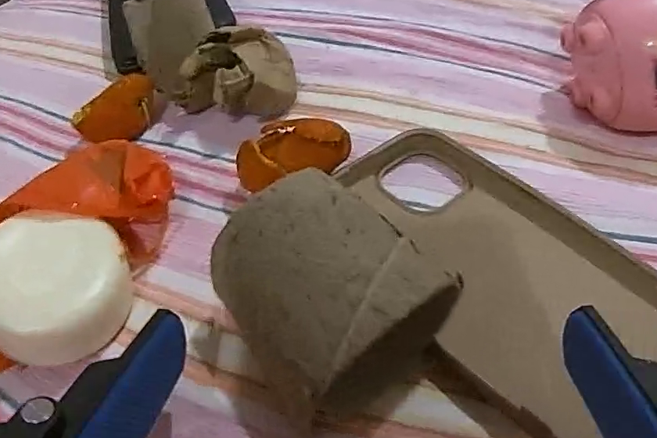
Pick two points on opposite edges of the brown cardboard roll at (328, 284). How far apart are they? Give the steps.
Real size ≈ 5.1 cm
Endpoints: (263, 367), (382, 217)
Size in pixels = √((382 - 263)² + (367 - 217)²) = 191 px
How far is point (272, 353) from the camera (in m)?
0.114
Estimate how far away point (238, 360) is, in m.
0.135
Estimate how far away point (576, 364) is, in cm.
10.1
